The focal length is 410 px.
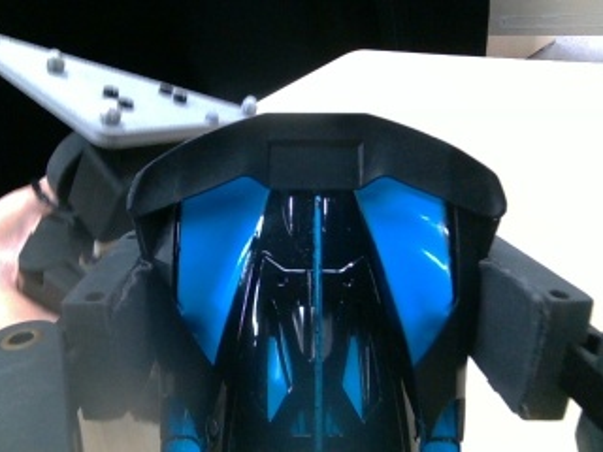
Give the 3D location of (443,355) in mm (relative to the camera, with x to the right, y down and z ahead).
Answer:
(26, 24, 77)

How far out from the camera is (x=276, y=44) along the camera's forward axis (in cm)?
102.9

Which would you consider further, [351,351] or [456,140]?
[456,140]

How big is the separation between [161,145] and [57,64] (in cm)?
3.8

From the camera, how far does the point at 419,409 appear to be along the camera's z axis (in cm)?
7.8

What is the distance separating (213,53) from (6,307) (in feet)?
2.867

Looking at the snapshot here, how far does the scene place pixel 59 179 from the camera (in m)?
0.123

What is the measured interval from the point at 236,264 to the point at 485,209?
0.045m

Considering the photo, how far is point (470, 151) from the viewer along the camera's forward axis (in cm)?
35.5

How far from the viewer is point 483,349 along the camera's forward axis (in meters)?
0.080

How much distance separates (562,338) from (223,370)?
0.057 meters

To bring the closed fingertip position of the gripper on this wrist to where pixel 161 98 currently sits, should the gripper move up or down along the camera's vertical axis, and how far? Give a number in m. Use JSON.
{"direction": "up", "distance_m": 0.046}

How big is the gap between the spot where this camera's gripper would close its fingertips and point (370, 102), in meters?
0.416

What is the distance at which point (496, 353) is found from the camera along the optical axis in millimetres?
77

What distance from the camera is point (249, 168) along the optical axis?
0.233 feet

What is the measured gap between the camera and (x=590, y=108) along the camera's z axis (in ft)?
1.166

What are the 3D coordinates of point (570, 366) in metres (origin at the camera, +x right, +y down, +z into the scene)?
(0.042, 0.022, 0.068)

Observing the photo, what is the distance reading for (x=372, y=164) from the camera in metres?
0.072

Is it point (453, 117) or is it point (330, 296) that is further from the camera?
point (453, 117)

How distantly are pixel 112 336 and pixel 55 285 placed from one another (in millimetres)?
80

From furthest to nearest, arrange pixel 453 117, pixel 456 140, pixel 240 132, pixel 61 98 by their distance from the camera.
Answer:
pixel 453 117, pixel 456 140, pixel 61 98, pixel 240 132

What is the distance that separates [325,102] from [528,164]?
27.9 centimetres

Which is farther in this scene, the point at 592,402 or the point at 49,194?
the point at 49,194

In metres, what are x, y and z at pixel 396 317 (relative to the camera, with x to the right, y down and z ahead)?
(0.017, 0.017, 0.077)

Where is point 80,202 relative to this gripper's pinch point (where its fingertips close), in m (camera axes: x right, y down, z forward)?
(-0.069, -0.014, 0.010)

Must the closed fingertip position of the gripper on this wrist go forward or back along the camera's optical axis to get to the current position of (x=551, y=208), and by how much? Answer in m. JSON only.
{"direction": "forward", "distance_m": 0.167}

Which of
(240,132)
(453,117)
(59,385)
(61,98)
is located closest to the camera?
(59,385)
